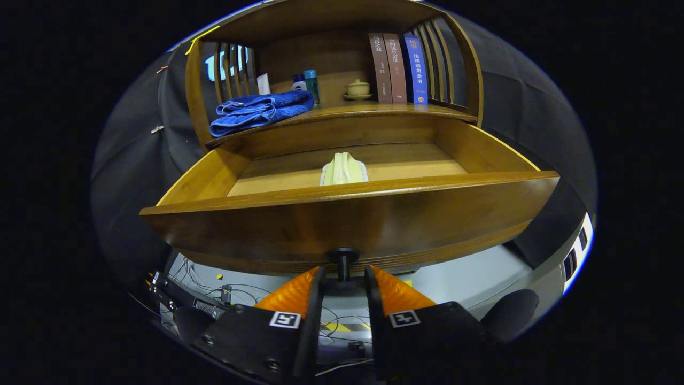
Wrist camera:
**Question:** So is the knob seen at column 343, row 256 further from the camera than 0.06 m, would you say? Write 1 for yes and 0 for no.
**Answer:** 1

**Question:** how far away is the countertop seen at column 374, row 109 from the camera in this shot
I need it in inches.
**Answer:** 9.4 in

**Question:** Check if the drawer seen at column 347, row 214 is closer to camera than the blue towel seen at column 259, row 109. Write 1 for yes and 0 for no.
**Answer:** 1

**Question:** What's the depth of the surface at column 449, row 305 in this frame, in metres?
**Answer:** 0.061 m

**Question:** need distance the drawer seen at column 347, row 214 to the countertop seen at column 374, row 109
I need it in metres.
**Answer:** 0.219 m

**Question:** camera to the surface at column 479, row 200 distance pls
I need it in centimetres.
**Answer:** 10.9 cm

